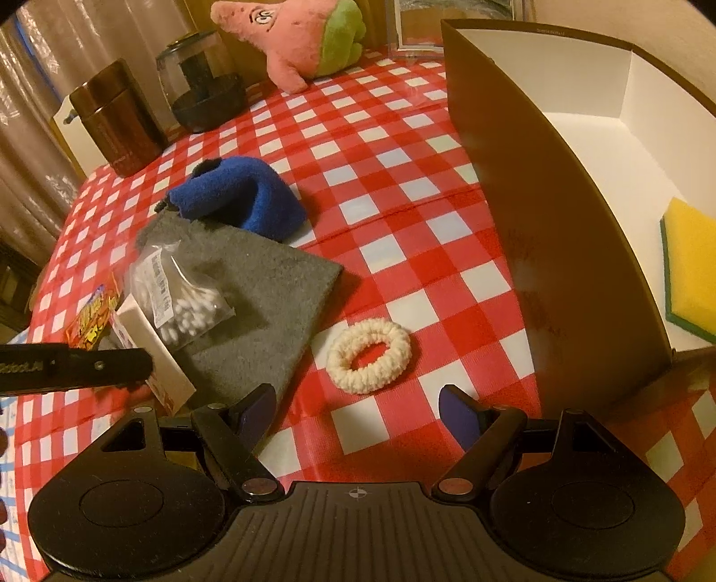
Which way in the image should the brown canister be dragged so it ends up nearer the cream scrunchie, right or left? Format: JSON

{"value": "right"}

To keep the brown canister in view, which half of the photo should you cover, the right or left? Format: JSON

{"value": "right"}

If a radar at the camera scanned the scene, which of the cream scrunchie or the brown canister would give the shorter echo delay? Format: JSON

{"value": "the cream scrunchie"}

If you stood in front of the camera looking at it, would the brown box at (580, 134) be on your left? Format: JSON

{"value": "yes"}

